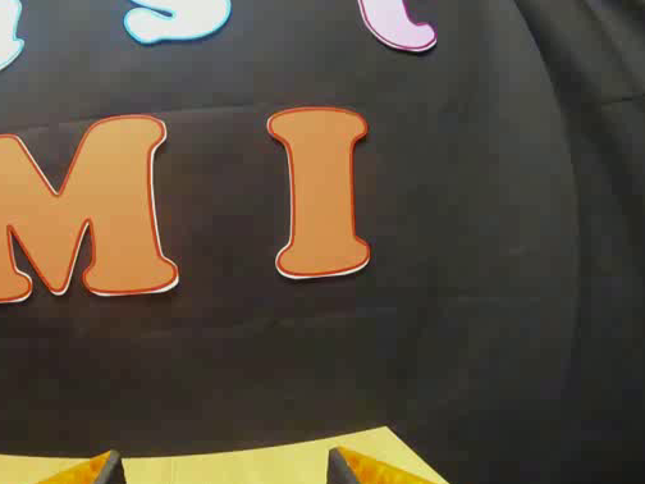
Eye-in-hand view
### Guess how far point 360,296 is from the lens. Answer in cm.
~71.6 cm

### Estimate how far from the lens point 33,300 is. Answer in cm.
~55.5 cm

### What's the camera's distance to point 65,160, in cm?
~55.4 cm

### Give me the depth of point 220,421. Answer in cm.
~66.7 cm

